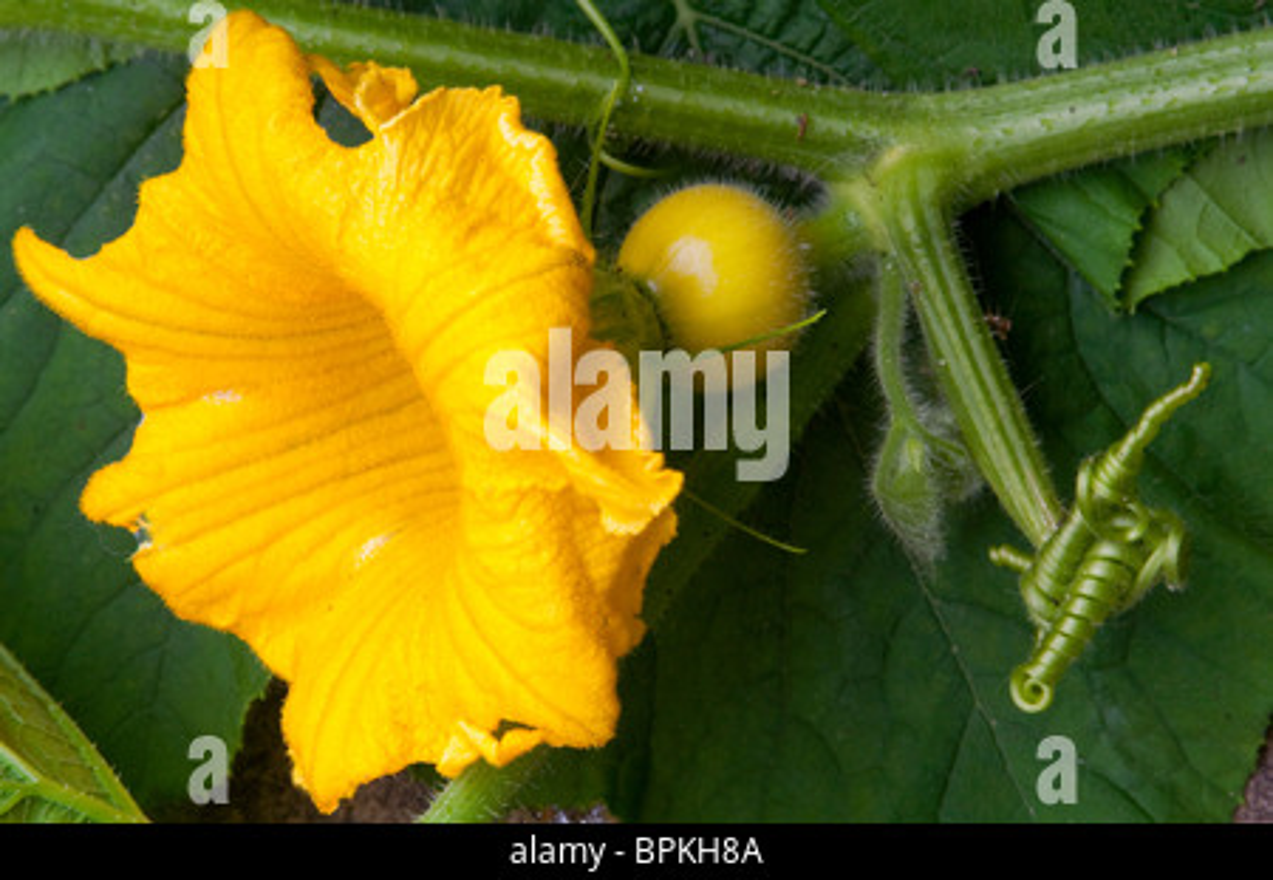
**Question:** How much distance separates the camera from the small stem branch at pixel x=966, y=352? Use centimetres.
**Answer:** 40.9

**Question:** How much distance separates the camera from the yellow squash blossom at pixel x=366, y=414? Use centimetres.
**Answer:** 39.0

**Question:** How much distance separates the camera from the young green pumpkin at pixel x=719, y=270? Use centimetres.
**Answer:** 40.1

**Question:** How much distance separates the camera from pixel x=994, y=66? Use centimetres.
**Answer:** 43.3

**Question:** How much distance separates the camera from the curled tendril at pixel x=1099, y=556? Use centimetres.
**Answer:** 37.1

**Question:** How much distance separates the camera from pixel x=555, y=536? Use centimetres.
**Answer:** 34.4

